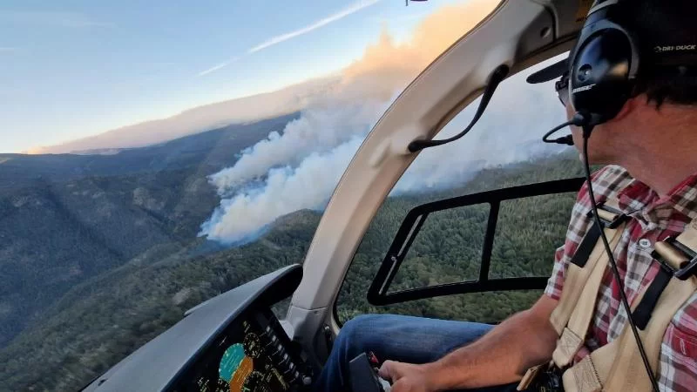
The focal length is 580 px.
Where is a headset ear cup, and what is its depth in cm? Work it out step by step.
Position in the image: (602, 74)
Opposite edges: (593, 116), (611, 29)
Size in pixels = sqrt((611 - 593)^2 + (116 - 29)^2) = 89 px
True size: about 9.5 cm
Depth = focal length * true size / size in pixels = 580 * 9.5 / 89 = 61.9 cm
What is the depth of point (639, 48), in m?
0.590
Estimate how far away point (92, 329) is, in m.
0.769
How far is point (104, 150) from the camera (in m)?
0.780
